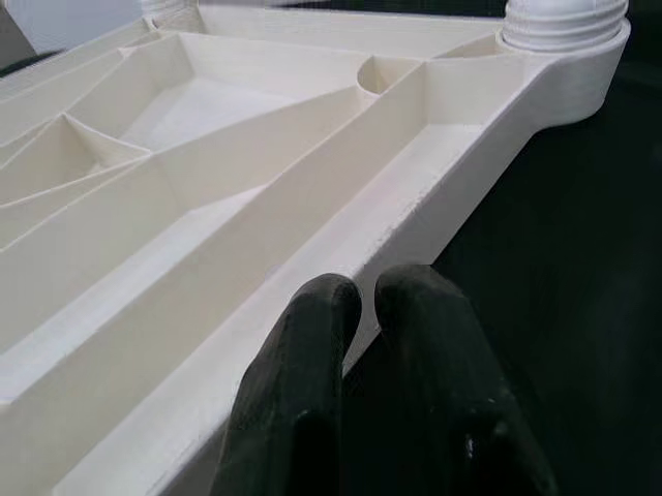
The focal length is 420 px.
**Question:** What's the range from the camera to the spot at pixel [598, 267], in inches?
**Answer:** The spot at pixel [598, 267] sits about 5.6 in away.

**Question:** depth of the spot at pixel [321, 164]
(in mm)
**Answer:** About 157 mm.

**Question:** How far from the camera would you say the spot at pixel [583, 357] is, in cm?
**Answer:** 12.4 cm.

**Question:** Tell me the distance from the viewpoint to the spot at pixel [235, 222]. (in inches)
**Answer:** Roughly 5.2 in from the viewpoint.

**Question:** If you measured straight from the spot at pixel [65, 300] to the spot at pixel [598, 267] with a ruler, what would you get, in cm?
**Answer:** It's about 19.8 cm.

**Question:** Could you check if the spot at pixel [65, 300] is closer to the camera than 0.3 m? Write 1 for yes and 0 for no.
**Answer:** 1

